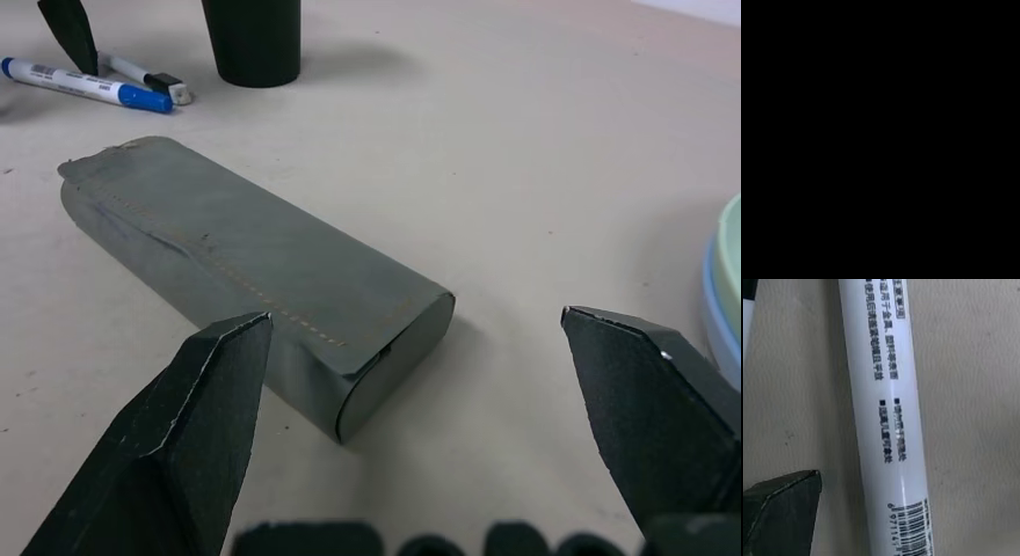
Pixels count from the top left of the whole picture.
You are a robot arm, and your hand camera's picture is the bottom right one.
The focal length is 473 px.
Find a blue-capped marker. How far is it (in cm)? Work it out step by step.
Pixel: (885, 397)
Endpoints: (854, 414), (919, 407)
Size in pixels = √((919 - 854)² + (414 - 407)²) = 65 px
Physical size ≈ 1.3 cm
Depth = focal length × physical size / size in pixels = 473 × 1.3 / 65 = 9.5 cm
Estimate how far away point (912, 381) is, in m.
0.10
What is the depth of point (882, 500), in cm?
9.7
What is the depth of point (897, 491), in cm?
9.6
